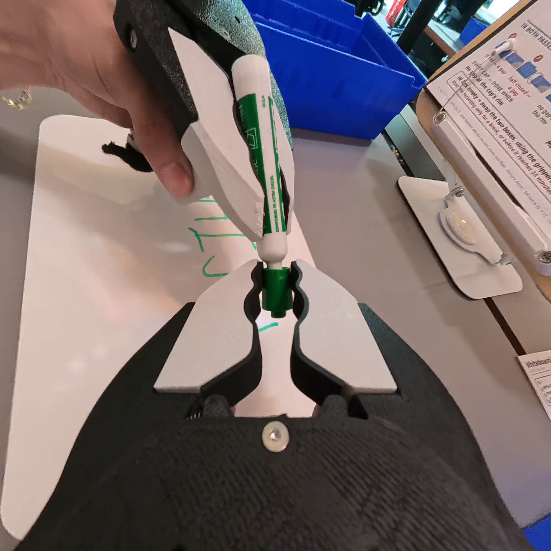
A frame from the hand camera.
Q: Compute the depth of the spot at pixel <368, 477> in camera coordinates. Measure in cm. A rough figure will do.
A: around 4 cm
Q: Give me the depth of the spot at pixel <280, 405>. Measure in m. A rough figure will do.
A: around 0.18 m
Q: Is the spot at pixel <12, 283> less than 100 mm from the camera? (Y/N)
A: N
